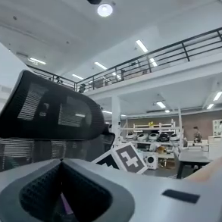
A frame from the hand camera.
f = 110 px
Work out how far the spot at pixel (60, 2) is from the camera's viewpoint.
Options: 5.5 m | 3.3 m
3.3 m
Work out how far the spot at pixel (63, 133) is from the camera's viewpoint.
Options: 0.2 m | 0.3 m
0.3 m
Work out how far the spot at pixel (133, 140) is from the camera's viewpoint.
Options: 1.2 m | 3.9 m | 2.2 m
3.9 m
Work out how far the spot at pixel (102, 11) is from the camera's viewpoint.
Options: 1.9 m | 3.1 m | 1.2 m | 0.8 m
3.1 m
